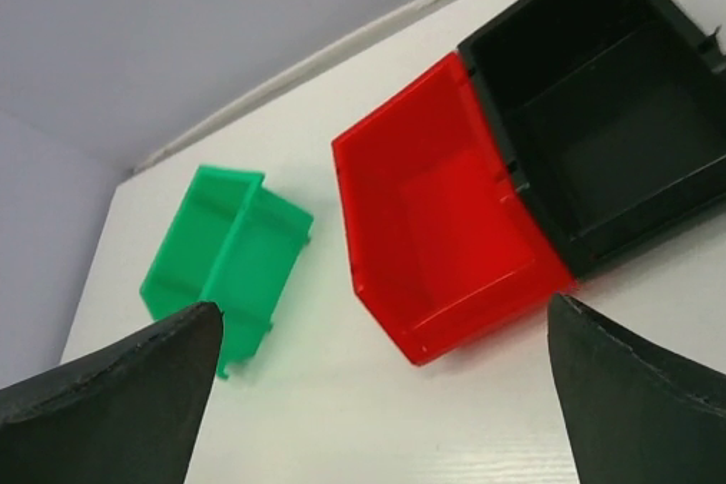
### If you covered the left half of this photo with your hand, would most of the boxy green bin at pixel (235,239) still be visible?
No

### After a top-bottom mirror of this image, would the black bin at pixel (626,125) sit in the left or right half?
Right

### To move the black bin at pixel (626,125) toward the middle of the image, do I slide it right or left?
Left

